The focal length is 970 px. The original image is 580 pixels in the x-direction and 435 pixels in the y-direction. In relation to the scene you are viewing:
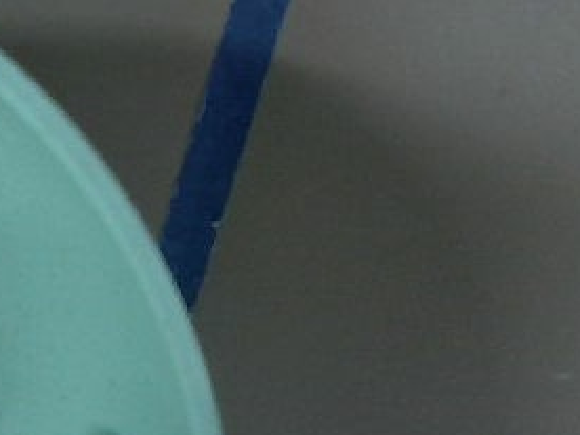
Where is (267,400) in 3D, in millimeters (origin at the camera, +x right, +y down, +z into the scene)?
(-4, 33, 182)

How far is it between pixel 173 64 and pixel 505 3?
0.191 feet

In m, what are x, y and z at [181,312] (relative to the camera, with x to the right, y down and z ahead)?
(-0.019, 0.017, 0.175)

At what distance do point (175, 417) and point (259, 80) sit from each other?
0.060 meters

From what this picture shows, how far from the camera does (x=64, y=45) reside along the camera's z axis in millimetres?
166

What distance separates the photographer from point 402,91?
0.173 m

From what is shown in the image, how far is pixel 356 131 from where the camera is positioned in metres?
0.174

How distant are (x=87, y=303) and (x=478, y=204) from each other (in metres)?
0.071

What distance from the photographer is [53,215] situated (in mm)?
160

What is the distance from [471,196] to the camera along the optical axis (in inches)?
6.99

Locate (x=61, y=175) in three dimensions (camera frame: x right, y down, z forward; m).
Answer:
(-0.039, -0.007, 0.163)

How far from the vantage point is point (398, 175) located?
176 millimetres

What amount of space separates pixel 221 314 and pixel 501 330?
50 millimetres

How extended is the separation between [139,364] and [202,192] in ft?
0.104

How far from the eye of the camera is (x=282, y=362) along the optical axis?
0.180 m

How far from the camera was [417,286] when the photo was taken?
180mm

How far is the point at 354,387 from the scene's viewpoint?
0.598ft

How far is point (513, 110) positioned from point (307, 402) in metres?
0.064
